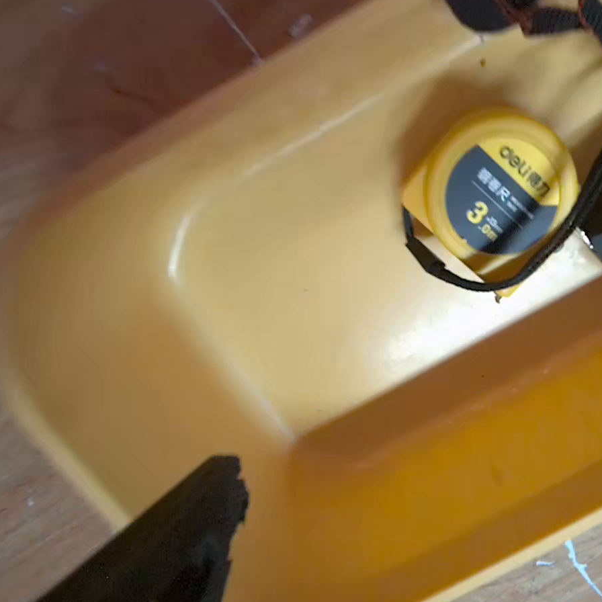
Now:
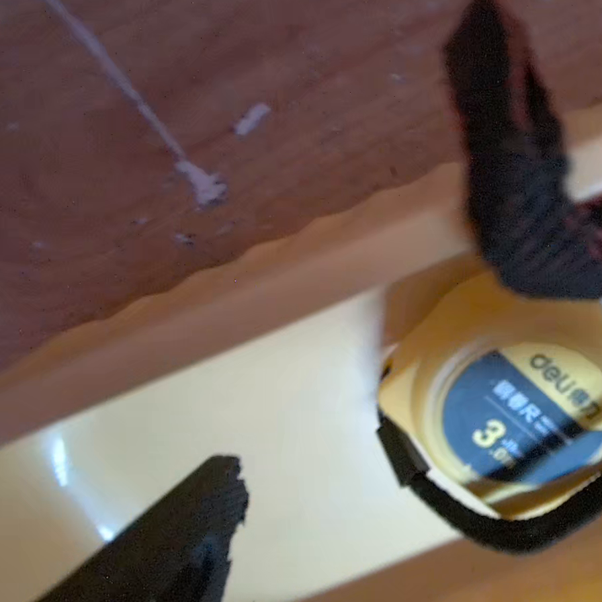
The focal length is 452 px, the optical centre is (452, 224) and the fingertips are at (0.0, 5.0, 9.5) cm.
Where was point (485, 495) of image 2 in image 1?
[481, 267]
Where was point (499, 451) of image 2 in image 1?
[485, 226]
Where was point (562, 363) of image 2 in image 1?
[520, 152]
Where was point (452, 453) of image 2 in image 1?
[453, 230]
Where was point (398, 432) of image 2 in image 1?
[420, 237]
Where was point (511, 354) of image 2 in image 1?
[486, 147]
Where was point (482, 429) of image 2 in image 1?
[472, 209]
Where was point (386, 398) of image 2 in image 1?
[406, 194]
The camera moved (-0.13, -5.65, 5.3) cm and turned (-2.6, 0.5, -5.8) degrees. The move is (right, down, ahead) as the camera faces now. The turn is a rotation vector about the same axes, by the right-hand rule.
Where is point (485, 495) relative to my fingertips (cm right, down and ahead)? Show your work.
In image 1: (481, 267)
Lens distortion: small
Without the rotation = (481, 267) rotated by (2.6, -0.5, 5.8) degrees = (474, 249)
Parallax in y = 249 - 495 = -246 px
Pixels from centre = 249 - 224 = 25 px
Depth = (focal length * move down - pixels from centre * move ahead) / parallax = (452 * (-5.65) - 25 * 5.3) / (-246) = (-2553.8 - 132.5) / (-246) = -2686.3 / (-246) = 10.9 cm
Right of the camera: about 0.8 cm
Down from the camera: about 6.1 cm
Offset = (right, down, depth) - fingertips = (0.8, 6.1, 10.9) - (0.0, 5.0, 9.5) = (0.8, 1.1, 1.4) cm
Between the fingers? maybe
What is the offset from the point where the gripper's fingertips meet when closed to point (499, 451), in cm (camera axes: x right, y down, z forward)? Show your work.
In image 1: (485, 226)
Lens distortion: small
Without the rotation = (485, 226) rotated by (2.6, -0.5, 5.8) degrees = (482, 209)
Parallax in y = 209 - 451 = -242 px
Pixels from centre = 209 - 224 = -15 px
Depth = (focal length * move down - pixels from centre * move ahead) / parallax = (452 * (-5.65) - (-15) * 5.3) / (-242) = (-2553.8 - (-79.5)) / (-242) = -2474.3 / (-242) = 10.2 cm
Right of the camera: about 1.1 cm
Down from the camera: about 4.8 cm
Offset = (right, down, depth) - fingertips = (1.1, 4.8, 10.2) - (0.0, 5.0, 9.5) = (1.1, -0.2, 0.7) cm
Between the fingers? maybe
